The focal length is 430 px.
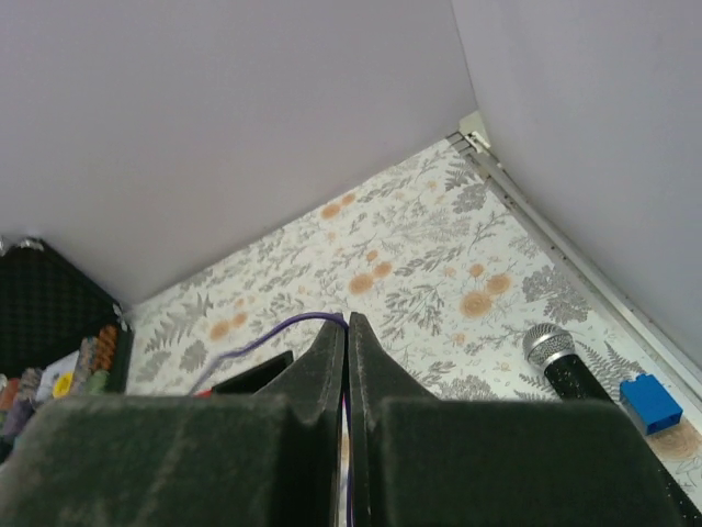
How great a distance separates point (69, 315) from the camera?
2.657ft

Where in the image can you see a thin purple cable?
[274,329]

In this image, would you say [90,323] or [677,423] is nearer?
[677,423]

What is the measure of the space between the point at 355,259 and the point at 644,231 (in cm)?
40.3

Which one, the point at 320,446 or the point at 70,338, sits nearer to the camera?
the point at 320,446

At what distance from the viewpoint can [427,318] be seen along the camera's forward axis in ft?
1.885

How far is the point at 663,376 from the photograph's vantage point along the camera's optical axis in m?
0.428

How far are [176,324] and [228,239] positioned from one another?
186 millimetres

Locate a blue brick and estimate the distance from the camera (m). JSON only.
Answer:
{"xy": [649, 402], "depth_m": 0.384}

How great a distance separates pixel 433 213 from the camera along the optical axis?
2.266ft

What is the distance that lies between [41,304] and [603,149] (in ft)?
2.984

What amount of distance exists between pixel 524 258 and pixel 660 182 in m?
0.233

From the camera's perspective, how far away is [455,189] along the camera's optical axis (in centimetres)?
70.2

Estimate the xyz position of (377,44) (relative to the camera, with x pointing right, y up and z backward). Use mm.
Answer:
(41, 350, -670)

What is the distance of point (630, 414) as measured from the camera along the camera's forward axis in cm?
40.3

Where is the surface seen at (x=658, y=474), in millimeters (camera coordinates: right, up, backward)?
(23, -15, -32)

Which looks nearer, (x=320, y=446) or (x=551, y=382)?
(x=320, y=446)

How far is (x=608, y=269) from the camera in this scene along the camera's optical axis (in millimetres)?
509

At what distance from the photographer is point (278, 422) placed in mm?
37
